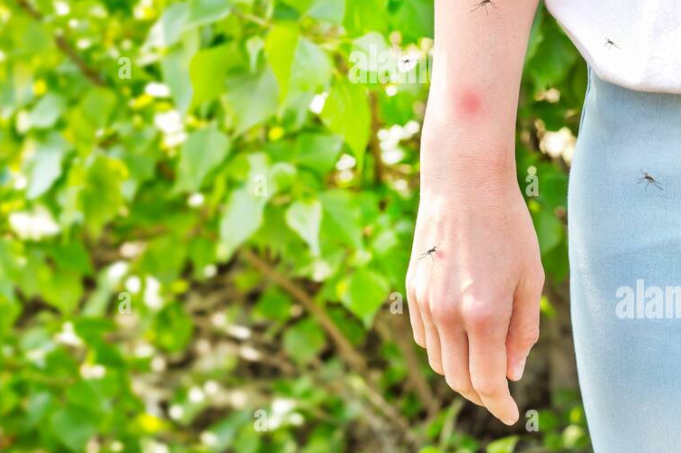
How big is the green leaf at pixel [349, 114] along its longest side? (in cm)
It's 6 cm long.
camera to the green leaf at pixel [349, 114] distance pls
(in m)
It's roughly 1.15 m from the lens.
